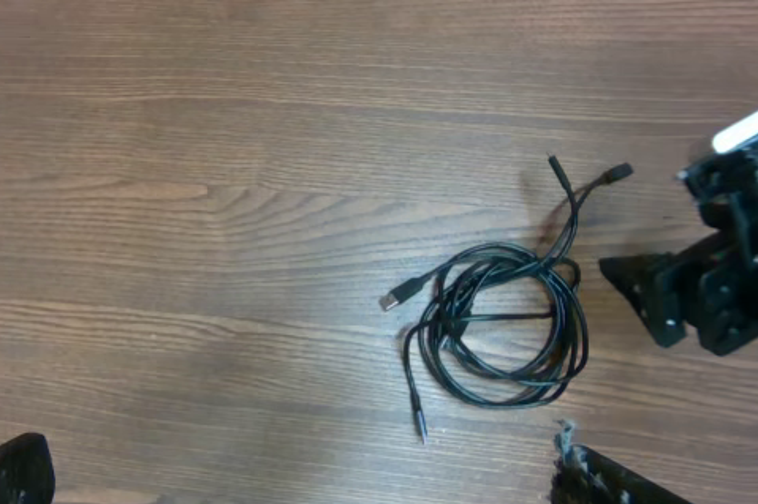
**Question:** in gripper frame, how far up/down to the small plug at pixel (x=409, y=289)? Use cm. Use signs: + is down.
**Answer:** 13.8

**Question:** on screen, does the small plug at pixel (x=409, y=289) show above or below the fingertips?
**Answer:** Above.

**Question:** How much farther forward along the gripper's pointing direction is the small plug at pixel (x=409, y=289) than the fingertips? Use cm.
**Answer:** 34.9

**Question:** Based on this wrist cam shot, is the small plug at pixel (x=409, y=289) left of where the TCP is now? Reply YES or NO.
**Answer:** NO.

